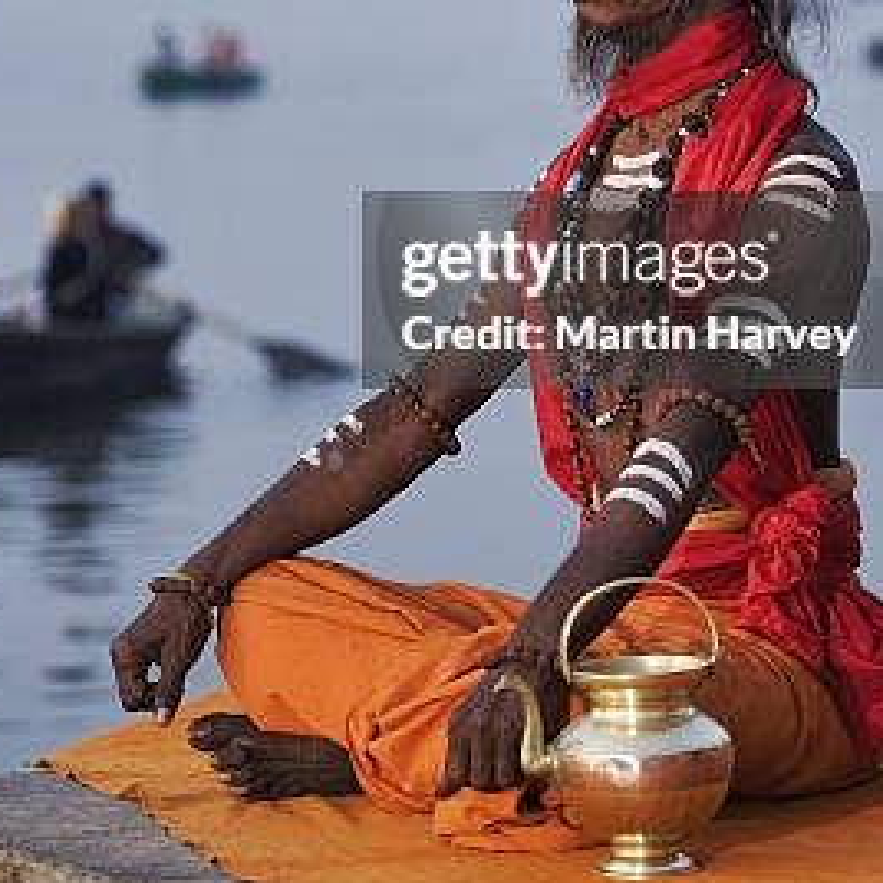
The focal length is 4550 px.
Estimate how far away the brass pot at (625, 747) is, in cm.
464.1
